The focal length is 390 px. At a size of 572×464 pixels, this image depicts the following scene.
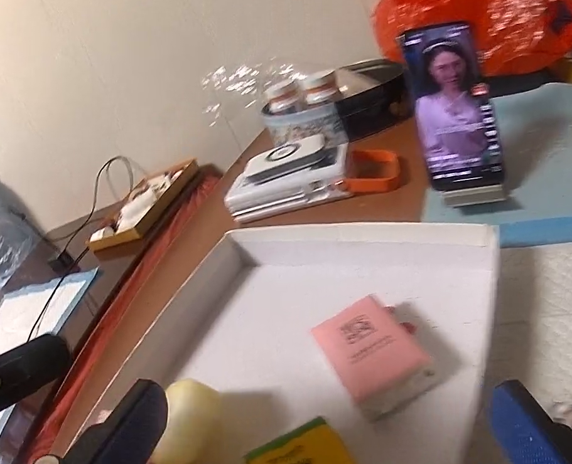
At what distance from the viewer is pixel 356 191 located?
41.8 cm

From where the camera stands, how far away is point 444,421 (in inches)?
7.21

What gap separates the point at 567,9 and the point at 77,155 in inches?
50.50

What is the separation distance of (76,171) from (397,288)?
3.941 feet

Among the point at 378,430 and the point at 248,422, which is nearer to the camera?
the point at 378,430

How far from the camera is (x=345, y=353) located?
0.710ft

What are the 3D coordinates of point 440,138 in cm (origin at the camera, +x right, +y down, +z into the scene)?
(14.0, -8.9, 33.1)

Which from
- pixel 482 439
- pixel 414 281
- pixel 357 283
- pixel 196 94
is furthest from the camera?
pixel 196 94

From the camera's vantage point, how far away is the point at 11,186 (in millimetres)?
1321

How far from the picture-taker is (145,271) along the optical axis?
0.70 metres

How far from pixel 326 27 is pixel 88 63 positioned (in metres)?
0.65

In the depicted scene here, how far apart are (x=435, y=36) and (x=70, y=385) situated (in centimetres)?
66.9

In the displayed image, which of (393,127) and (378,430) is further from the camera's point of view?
(393,127)

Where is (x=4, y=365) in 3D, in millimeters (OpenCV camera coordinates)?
(-105, 45, 108)

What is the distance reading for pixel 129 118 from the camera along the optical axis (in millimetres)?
971

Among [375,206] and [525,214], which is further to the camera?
[375,206]

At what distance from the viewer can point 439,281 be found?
10.54 inches

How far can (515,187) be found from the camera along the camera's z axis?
1.053ft

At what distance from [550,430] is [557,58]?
49.5 cm

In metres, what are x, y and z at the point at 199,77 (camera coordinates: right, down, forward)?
(-0.208, -0.364, 0.845)

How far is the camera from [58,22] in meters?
0.82

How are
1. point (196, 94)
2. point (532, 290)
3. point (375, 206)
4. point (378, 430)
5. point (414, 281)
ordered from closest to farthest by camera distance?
point (378, 430)
point (532, 290)
point (414, 281)
point (375, 206)
point (196, 94)

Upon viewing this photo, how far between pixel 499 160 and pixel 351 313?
8.05 inches
